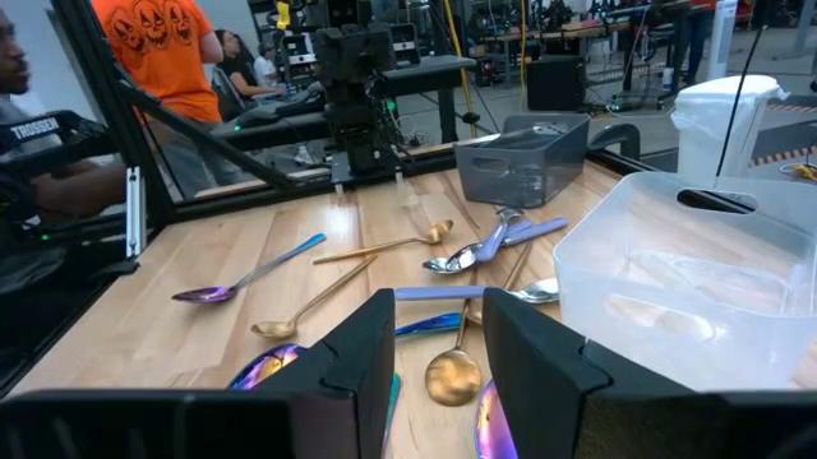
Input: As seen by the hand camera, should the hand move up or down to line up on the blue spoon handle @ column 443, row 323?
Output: down
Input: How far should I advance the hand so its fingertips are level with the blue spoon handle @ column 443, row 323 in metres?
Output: 0.205
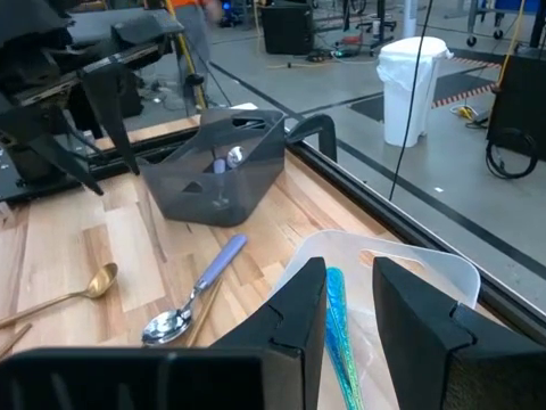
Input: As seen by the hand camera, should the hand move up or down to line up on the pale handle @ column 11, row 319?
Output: down
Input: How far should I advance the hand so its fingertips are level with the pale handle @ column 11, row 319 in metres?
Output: 0.199
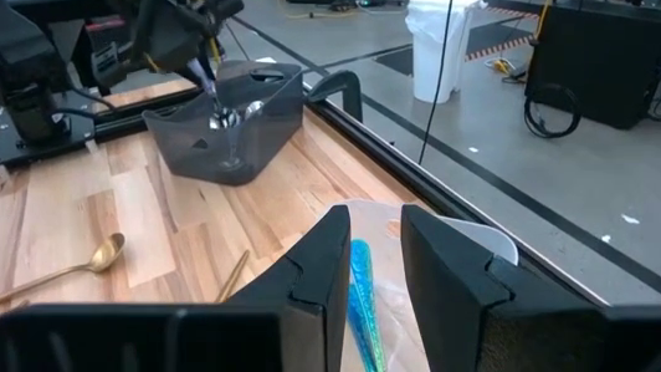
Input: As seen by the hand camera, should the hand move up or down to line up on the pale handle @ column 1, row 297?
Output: down
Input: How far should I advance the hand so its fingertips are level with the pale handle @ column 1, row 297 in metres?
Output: 0.190
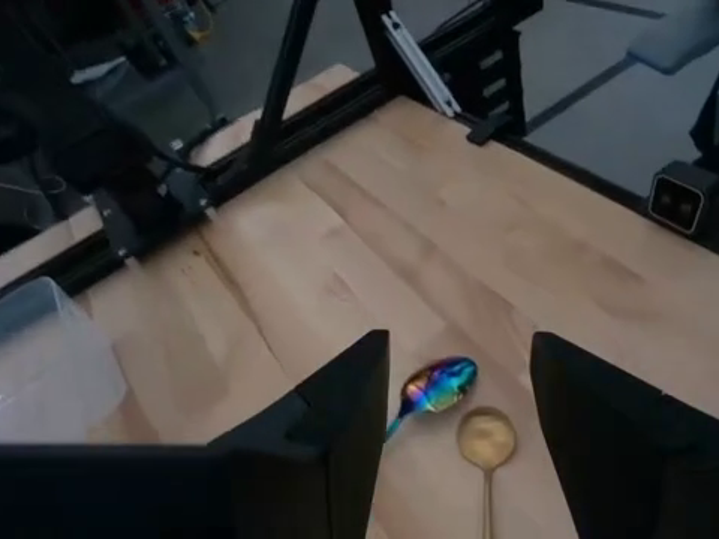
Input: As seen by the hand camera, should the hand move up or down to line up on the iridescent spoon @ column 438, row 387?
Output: down
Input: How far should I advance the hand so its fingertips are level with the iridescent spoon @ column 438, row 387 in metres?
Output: 0.216
